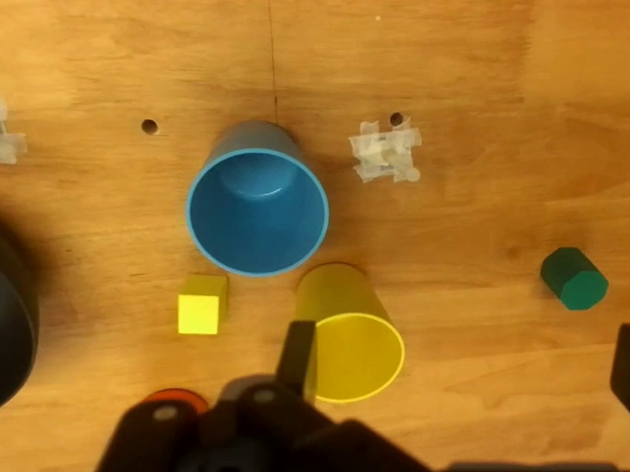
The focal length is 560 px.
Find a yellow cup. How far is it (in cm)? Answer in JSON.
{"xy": [337, 301], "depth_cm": 36.4}
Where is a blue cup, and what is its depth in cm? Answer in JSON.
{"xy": [256, 195], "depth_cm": 38.5}
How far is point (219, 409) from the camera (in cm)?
11.9
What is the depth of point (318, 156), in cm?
38.0
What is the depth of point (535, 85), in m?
0.378
